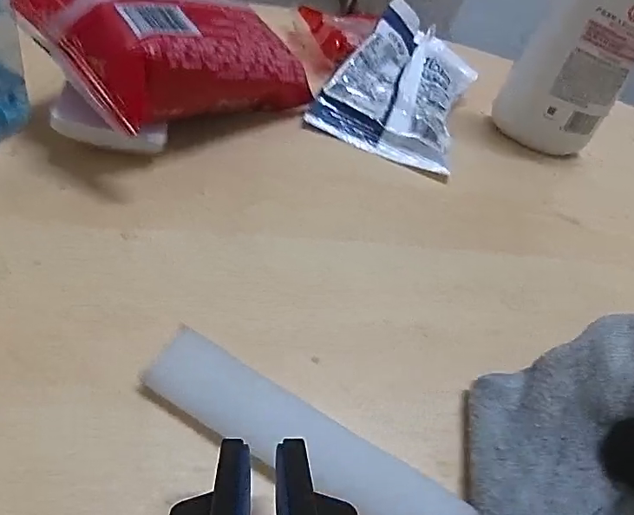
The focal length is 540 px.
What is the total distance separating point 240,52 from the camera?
21.2 cm

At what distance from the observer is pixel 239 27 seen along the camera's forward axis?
222 mm

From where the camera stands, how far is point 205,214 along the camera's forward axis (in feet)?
0.667

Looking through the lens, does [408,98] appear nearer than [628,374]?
No

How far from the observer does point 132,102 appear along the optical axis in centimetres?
17.5

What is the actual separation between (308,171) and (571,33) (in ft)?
0.557

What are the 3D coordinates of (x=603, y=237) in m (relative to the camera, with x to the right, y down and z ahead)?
(0.166, -0.015, 0.278)

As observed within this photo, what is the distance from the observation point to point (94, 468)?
0.427ft

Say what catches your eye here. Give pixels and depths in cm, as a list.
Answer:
- red packet (187, 61): 18.8 cm
- white foam stick (351, 470): 13.9 cm
- grey sock (560, 460): 14.6 cm
- white lotion bottle (586, 53): 25.8 cm
- silver-blue pouch (395, 88): 27.7 cm
- wooden table (257, 252): 19.7 cm

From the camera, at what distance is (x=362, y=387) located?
172mm

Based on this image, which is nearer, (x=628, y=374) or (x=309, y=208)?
(x=628, y=374)

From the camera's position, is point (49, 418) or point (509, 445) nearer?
point (49, 418)

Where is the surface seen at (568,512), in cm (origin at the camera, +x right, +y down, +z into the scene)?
(7.9, 7.4, 13.6)

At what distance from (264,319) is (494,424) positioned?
0.085 metres

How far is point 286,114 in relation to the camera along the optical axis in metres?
0.262

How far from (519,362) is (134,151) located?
0.176 metres

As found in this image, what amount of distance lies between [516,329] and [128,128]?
16.9 cm

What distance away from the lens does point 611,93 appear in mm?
281
